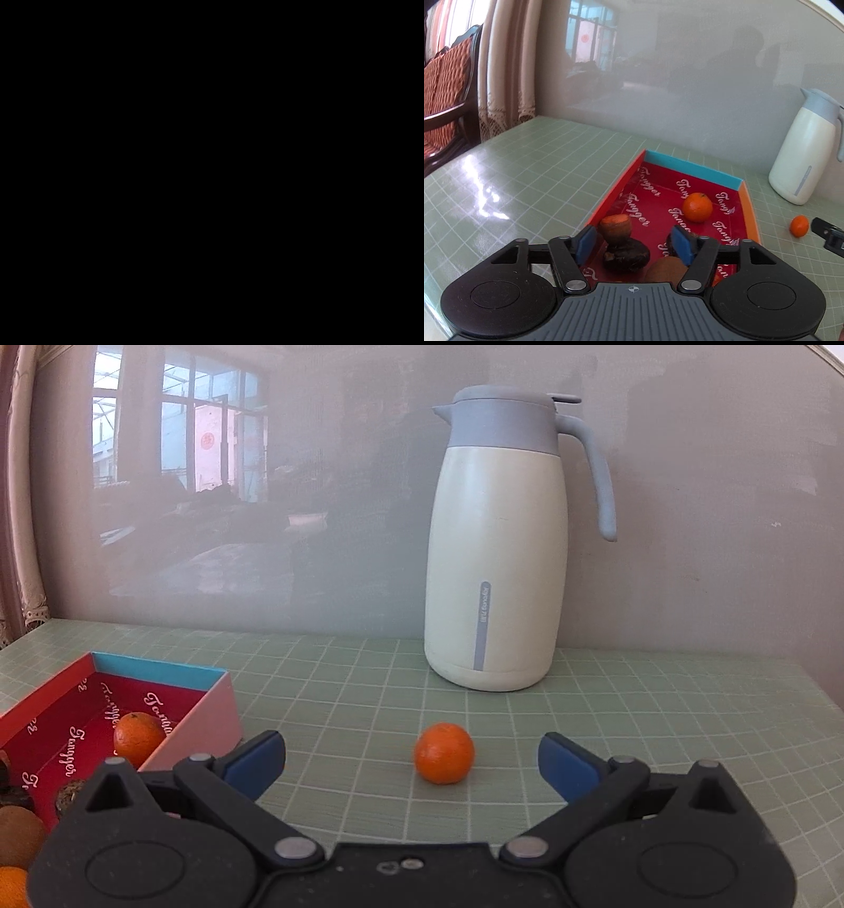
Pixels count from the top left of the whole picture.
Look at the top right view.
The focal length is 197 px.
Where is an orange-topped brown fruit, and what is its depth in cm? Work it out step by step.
Pixel: (615, 228)
Endpoints: (612, 215), (617, 243)
Apparent span = sqrt((617 - 612)^2 + (243 - 215)^2) = 28 px
Real span: about 2.7 cm
Depth = focal length * real span / apparent span = 197 * 2.7 / 28 = 19.0 cm
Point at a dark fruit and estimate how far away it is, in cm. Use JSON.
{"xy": [627, 253], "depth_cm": 16.5}
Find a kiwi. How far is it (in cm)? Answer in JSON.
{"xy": [666, 269], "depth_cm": 14.5}
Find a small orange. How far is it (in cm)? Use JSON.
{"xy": [799, 226], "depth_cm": 24.0}
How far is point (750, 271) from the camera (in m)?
0.062
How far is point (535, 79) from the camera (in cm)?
52.8
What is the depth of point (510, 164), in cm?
30.1
